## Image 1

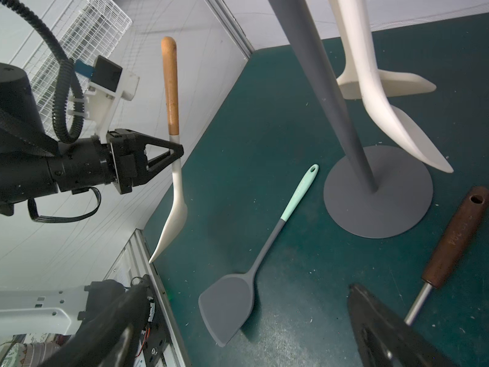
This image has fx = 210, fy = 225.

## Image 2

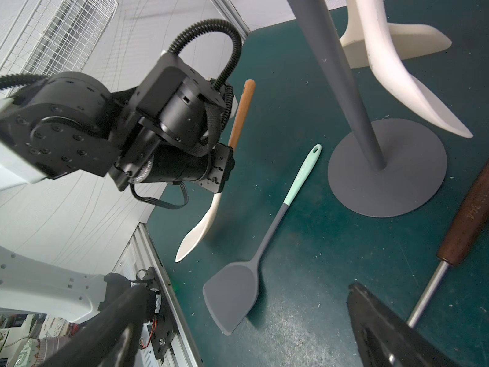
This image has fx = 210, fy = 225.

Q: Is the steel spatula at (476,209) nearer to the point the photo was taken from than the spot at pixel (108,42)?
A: yes
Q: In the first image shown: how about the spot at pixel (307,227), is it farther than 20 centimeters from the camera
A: yes
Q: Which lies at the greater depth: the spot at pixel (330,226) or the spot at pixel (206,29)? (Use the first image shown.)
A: the spot at pixel (206,29)
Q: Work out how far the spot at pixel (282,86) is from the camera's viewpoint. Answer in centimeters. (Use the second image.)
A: 50 centimeters
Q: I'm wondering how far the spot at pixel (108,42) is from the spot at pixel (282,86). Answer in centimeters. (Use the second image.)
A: 46 centimeters
